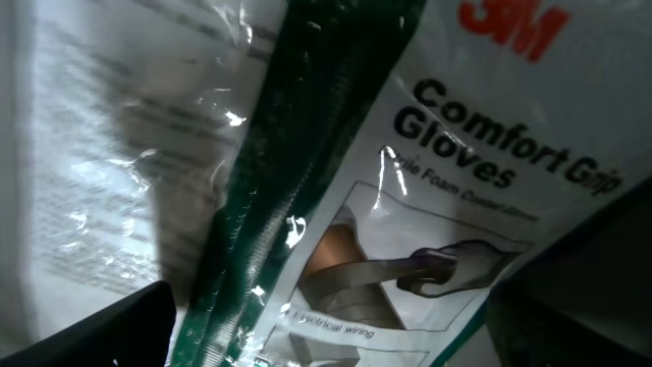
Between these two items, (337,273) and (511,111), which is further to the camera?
(337,273)

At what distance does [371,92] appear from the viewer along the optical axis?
74 millimetres

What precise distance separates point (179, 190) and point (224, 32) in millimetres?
41

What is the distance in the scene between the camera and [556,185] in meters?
0.084

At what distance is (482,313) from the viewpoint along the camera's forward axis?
0.107 metres

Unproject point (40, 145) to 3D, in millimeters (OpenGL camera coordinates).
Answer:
(-73, 10, -83)

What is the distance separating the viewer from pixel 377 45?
0.227 ft

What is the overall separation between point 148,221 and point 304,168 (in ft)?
0.155

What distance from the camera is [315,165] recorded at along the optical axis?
0.265 ft

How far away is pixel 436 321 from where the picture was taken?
0.106 m

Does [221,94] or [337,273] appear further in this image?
[337,273]

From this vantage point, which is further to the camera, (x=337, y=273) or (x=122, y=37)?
(x=337, y=273)

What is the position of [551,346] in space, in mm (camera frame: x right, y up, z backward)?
(47, -34, -69)

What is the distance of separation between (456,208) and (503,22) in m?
0.044

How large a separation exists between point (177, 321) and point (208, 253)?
3.2 cm

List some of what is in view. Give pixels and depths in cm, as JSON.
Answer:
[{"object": "glove pack", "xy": [447, 174], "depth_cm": 8.1}]

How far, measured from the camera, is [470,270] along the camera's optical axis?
9.6 cm

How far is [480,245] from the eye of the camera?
0.305ft
